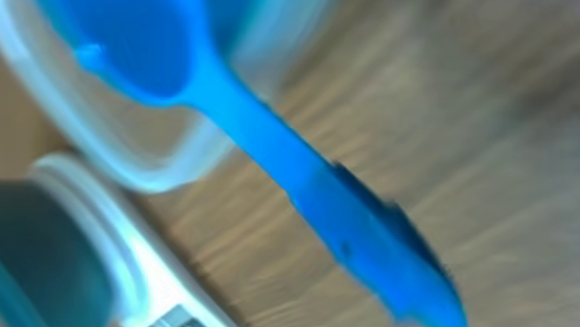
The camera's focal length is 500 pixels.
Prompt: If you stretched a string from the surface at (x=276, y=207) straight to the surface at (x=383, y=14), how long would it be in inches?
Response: 4.6

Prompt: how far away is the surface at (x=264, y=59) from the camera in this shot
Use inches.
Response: 4.8

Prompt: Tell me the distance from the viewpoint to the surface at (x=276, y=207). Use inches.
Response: 10.3

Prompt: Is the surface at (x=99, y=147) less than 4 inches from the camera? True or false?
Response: False.

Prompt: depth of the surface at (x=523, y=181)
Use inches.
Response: 6.9

